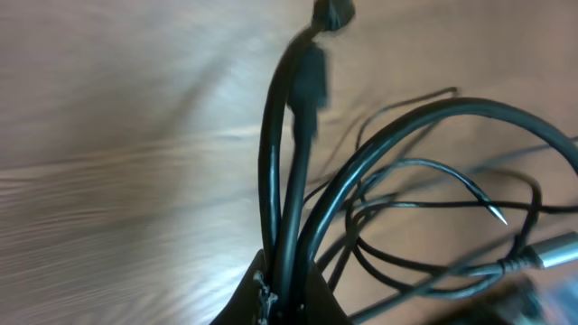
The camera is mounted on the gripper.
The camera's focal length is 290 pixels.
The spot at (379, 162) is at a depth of 40 cm.
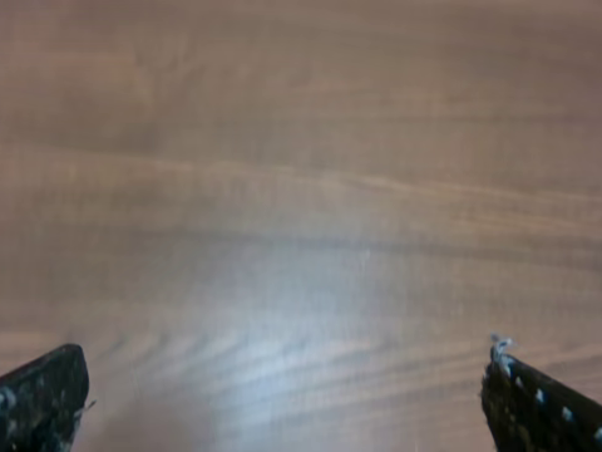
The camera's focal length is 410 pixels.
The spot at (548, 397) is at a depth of 7 cm.
